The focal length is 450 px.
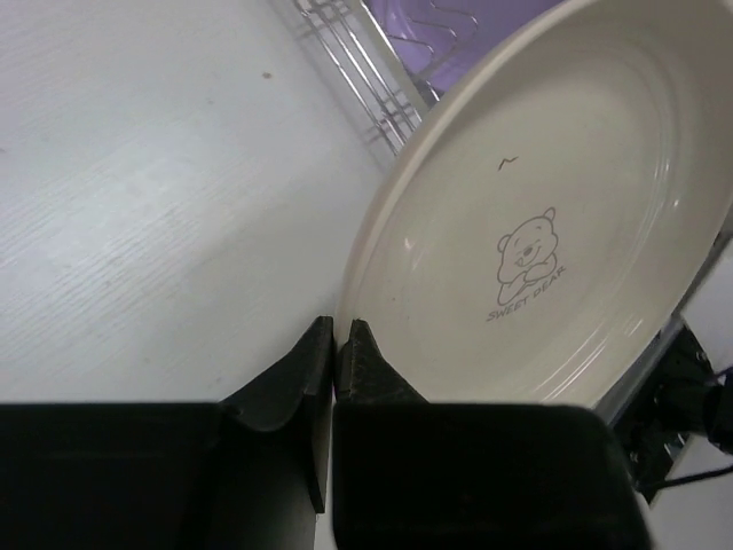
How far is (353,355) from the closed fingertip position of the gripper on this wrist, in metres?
0.042

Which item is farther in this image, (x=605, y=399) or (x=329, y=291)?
(x=605, y=399)

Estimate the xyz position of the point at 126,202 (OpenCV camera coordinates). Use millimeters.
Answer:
(-170, -57, 328)

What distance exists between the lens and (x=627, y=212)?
0.200m

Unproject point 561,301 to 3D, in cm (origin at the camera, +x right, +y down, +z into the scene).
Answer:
(9.5, 1.1, 21.0)

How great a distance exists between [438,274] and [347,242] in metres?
0.242

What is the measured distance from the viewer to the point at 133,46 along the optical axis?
33.7 centimetres

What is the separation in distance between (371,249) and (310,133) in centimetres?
29.1

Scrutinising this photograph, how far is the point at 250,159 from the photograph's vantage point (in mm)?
368

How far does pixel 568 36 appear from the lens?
0.132 metres

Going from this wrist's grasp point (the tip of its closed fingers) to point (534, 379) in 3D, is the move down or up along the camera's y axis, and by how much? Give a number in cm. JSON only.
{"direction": "down", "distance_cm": 3.3}

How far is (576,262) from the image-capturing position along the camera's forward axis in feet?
0.655

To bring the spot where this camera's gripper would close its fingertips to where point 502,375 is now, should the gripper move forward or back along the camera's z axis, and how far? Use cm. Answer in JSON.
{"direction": "forward", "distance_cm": 6.4}

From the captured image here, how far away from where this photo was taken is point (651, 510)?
1.748 ft

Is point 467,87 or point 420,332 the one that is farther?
point 420,332

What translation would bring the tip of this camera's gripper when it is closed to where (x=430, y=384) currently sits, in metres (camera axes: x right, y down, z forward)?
(0.035, 0.027, 0.038)

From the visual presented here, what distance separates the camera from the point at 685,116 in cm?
17.7

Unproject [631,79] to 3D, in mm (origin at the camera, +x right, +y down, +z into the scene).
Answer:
(98, -71, 159)

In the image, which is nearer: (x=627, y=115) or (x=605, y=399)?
(x=627, y=115)

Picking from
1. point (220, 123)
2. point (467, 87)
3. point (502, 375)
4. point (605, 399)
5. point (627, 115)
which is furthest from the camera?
point (605, 399)

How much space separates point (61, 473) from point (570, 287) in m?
0.213

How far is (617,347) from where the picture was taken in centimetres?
22.9

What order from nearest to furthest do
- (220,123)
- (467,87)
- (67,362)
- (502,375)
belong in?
(467,87)
(502,375)
(67,362)
(220,123)

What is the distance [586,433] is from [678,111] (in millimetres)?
195

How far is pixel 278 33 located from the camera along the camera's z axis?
0.384 meters

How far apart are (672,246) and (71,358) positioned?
14.49 inches

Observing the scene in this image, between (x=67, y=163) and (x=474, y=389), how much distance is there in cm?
31.1
